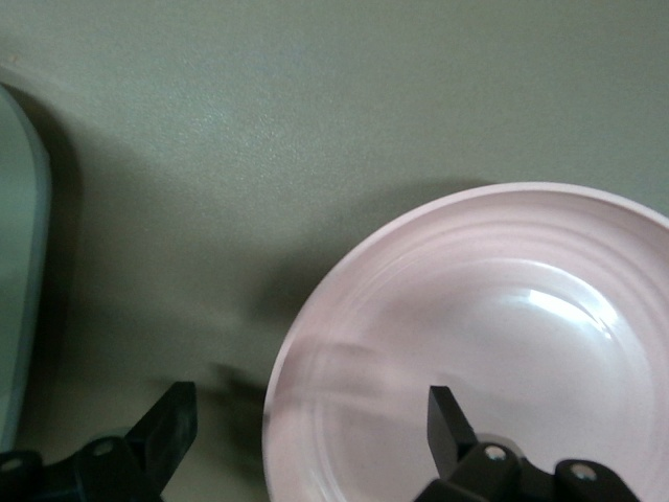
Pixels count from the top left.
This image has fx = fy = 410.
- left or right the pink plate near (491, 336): right
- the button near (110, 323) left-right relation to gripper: not in frame
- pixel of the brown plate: not in frame
